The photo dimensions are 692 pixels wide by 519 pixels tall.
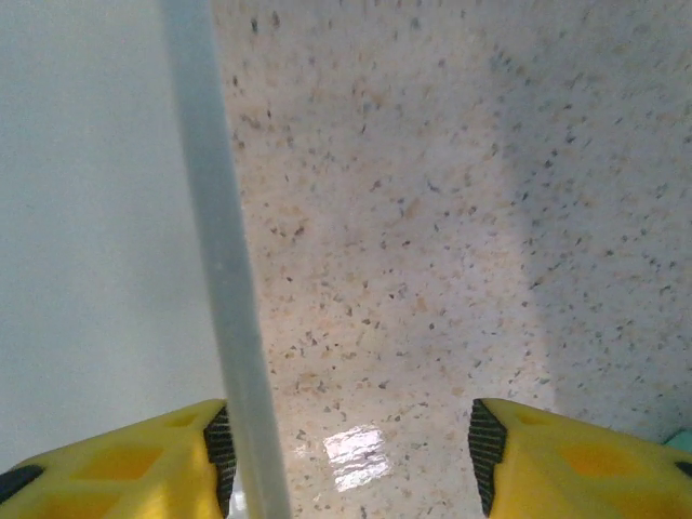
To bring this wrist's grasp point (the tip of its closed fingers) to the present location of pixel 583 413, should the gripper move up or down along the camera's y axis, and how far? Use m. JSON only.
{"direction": "down", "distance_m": 0.025}

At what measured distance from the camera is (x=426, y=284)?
14.8cm

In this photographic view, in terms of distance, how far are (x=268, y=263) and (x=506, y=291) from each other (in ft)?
0.282

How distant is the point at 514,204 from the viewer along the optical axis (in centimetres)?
15.2

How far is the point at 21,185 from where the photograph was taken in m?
0.117

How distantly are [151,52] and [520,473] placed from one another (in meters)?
0.139

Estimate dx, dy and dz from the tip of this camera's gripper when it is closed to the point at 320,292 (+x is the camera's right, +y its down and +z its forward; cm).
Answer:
(-1.0, -2.5, 4.8)

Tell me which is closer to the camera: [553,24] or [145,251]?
[145,251]

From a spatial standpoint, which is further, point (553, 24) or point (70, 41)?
point (553, 24)

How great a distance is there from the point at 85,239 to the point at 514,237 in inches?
5.51

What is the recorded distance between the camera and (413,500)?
0.155m

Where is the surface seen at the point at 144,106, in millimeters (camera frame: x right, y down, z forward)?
(-59, -46, 122)

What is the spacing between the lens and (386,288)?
0.145 meters

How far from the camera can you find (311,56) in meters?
0.132

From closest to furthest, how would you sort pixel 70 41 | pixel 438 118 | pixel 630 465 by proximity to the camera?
pixel 630 465 < pixel 70 41 < pixel 438 118

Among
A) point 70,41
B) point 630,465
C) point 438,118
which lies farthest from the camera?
point 438,118

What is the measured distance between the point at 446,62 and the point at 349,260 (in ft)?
0.242

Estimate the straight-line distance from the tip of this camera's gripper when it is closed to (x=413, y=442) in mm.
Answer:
71

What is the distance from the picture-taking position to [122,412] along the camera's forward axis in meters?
0.129

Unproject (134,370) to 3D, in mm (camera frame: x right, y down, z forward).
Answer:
(-65, 33, 129)

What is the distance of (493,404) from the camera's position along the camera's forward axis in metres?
0.086

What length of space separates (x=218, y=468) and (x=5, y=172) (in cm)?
10.1

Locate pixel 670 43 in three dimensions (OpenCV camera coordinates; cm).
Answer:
(12.1, -8.3, 15.8)

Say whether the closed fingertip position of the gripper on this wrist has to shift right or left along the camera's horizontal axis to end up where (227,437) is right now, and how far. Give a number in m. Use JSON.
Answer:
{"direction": "left", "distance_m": 0.027}

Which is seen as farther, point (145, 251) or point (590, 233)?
point (590, 233)

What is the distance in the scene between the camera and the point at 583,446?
7.0 cm

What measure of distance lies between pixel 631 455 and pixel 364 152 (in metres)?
0.106
